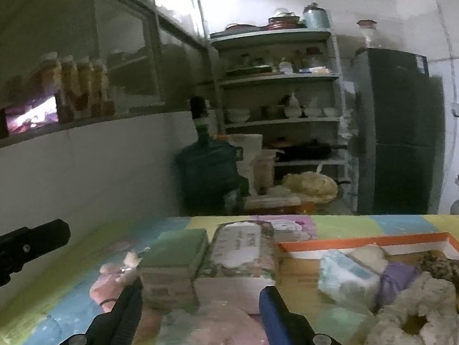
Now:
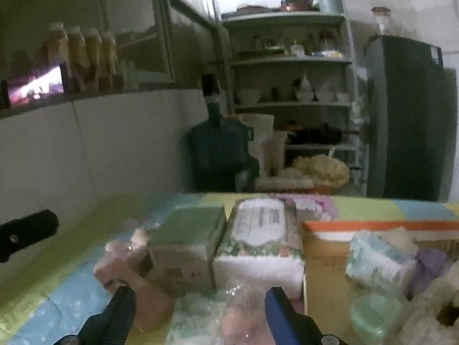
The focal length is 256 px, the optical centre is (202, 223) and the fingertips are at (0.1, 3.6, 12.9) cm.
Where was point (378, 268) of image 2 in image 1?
[344, 284]
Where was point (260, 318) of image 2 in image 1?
[234, 330]
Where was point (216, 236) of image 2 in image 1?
[198, 259]
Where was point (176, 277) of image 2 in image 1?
[163, 296]
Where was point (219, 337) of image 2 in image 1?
out of view
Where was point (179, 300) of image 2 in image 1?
[166, 316]
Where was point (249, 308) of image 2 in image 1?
[226, 322]
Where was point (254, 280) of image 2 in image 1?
[231, 298]
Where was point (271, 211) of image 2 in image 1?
[248, 235]
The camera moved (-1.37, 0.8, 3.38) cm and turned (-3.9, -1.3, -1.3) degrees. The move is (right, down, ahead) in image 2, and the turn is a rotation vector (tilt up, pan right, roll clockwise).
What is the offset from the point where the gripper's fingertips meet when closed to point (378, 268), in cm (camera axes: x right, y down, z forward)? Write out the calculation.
Match in image 1: (344, 284)
Lens distortion: too large to triangulate
Estimated depth ≈ 19.1 cm
Right of the camera ≈ 16.0 cm
Down from the camera ≈ 4.1 cm
Offset = (right, down, depth) - fingertips = (16.0, 4.1, 19.1) - (0.1, 3.6, 12.9) = (15.9, 0.5, 6.2) cm
If I closed now, would that point be between the fingertips? no
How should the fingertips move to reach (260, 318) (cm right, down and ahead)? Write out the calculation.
Match in image 1: (234, 330)
Lens distortion: too large to triangulate
Estimated depth ≈ 17.8 cm
Right of the camera ≈ 4.3 cm
Down from the camera ≈ 7.0 cm
Offset = (right, down, depth) - fingertips = (4.3, 7.0, 17.8) - (0.1, 3.6, 12.9) = (4.2, 3.4, 4.9) cm
If I closed now, would that point be between the fingertips? no
